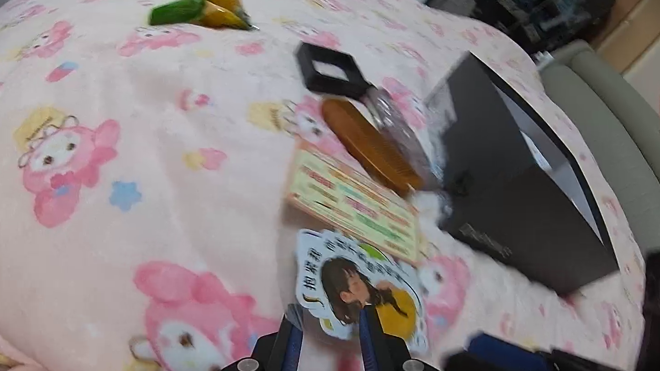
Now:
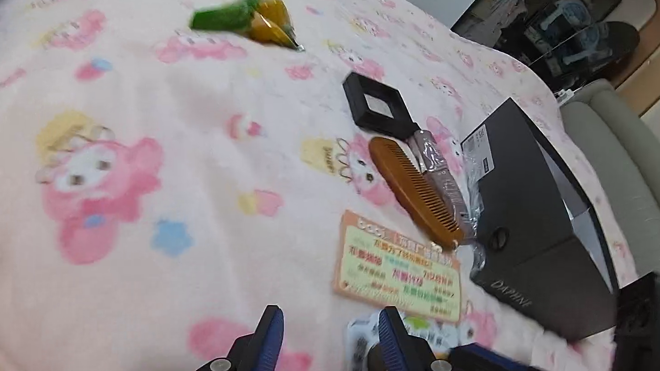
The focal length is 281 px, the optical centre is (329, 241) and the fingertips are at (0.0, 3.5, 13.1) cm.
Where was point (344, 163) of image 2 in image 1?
[291, 121]
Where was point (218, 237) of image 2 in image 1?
[166, 191]
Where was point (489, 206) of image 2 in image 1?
[454, 156]
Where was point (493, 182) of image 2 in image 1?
[457, 134]
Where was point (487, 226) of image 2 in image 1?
[452, 174]
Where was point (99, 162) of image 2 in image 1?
[68, 144]
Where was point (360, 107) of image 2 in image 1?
[308, 71]
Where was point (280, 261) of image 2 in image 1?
[223, 206]
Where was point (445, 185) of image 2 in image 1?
[401, 136]
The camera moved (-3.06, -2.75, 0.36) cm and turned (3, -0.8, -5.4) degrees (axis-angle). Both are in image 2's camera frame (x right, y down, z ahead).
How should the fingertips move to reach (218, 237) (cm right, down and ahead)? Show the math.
Match in image 1: (166, 191)
Lens distortion: too large to triangulate
Depth: about 13.7 cm
Right of the camera: about -5.7 cm
Down from the camera: about -0.3 cm
From the fingertips = (right, down, depth) - fingertips = (-5.7, -0.3, 13.7) - (0.0, 3.5, 13.1) = (-5.7, -3.8, 0.6) cm
Between the fingers? no
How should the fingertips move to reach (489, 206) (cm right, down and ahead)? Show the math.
Match in image 1: (454, 156)
Lens distortion: too large to triangulate
Depth: about 26.1 cm
Right of the camera: about 17.0 cm
Down from the camera: about -3.8 cm
From the fingertips = (right, down, depth) - fingertips = (17.0, -3.8, 26.1) - (0.0, 3.5, 13.1) = (17.0, -7.3, 13.0) cm
Between the fingers? no
